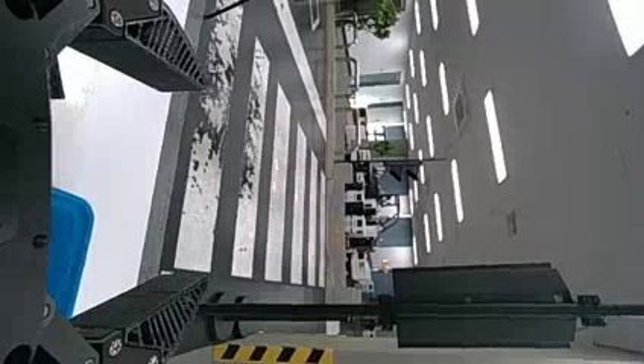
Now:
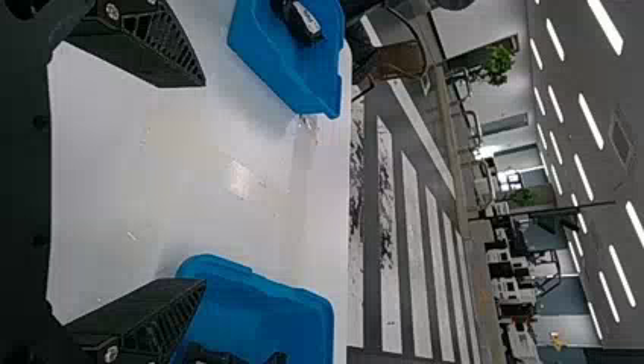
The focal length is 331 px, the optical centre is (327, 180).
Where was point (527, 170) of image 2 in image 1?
[391, 125]
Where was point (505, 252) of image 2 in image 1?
[360, 193]
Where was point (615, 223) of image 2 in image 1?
[442, 176]
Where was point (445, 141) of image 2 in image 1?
[325, 83]
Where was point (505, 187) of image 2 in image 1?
[371, 137]
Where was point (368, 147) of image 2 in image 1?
[240, 70]
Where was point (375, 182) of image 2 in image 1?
[244, 109]
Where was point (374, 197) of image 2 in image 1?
[240, 125]
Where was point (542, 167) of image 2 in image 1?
[403, 124]
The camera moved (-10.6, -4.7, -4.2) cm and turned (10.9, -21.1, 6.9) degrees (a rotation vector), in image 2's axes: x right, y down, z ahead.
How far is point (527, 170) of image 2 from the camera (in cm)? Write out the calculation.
In image 1: (391, 125)
Lens distortion: small
Without the rotation = (391, 125) rotated by (-10.9, 21.1, -6.9) degrees = (527, 169)
Disparity in y = 169 - 170 = -1 px, too small to triangulate
Depth by eye ≈ 906.6 cm
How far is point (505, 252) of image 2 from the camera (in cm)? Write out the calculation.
In image 1: (360, 193)
Lens distortion: small
Without the rotation = (360, 193) rotated by (-10.9, 21.1, -6.9) degrees = (503, 250)
Disparity in x = 503 - 505 = -2 px, too small to triangulate
Depth by eye ≈ 864.3 cm
